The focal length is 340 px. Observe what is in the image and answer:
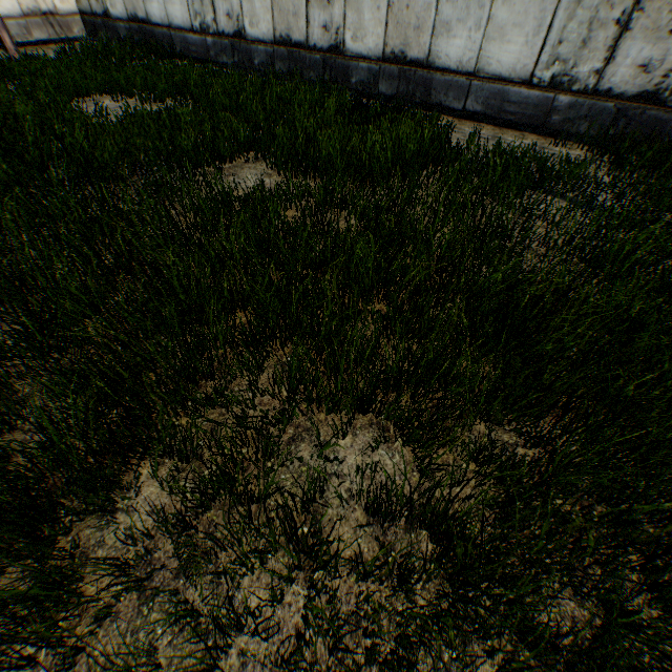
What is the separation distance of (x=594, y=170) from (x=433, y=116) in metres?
3.34

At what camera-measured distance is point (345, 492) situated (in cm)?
232

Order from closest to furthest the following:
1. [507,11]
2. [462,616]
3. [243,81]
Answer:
[462,616] → [507,11] → [243,81]

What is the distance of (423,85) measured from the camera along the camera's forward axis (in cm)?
838

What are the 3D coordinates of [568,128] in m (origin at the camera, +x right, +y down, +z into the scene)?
(5.05, -4.50, 7.30)

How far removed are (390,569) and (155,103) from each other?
10949 millimetres

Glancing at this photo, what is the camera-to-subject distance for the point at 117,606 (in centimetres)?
188

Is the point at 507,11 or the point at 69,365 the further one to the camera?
the point at 507,11

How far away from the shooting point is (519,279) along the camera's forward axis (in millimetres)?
3557

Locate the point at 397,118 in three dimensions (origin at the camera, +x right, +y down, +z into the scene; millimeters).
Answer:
(1183, -4195, 6469)

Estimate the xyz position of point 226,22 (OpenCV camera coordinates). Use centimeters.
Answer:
(-342, -977, 1048)

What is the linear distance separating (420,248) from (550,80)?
21.7 feet

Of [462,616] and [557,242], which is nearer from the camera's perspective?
[462,616]

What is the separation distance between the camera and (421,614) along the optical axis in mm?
1655

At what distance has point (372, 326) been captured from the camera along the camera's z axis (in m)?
3.41

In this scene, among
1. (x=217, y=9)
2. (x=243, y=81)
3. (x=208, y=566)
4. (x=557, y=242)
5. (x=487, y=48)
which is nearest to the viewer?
(x=208, y=566)

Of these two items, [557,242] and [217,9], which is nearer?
[557,242]

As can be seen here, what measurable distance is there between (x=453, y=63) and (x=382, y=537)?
9.80 m

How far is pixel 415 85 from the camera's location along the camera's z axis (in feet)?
27.8

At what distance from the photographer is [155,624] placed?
183 cm

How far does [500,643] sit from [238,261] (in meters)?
3.53

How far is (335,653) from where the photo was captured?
1771mm

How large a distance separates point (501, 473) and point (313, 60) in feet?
37.9
